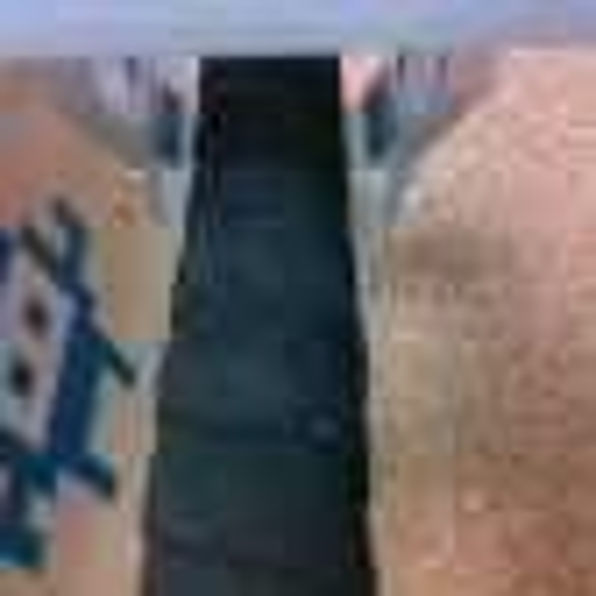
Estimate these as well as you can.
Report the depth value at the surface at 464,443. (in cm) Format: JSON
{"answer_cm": 25.2}

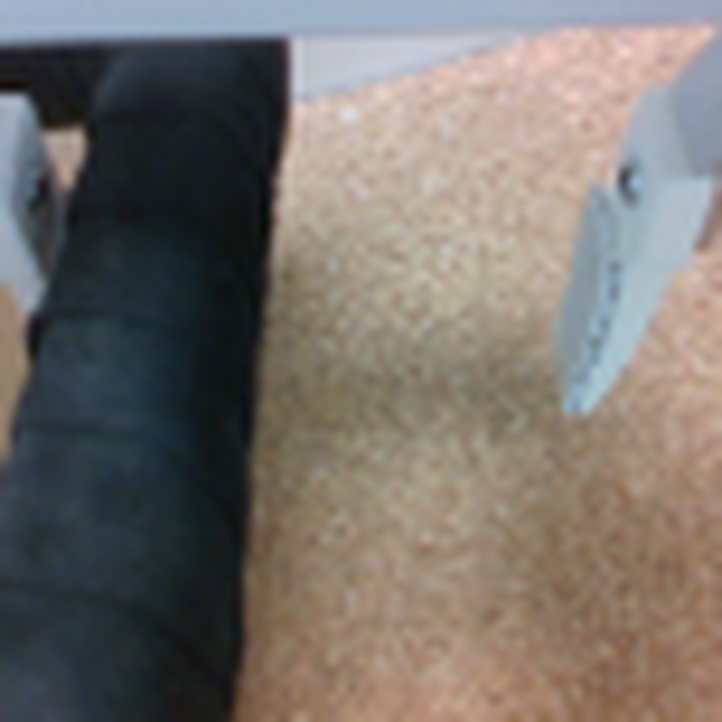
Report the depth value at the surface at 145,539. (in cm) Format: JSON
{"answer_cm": 9.2}

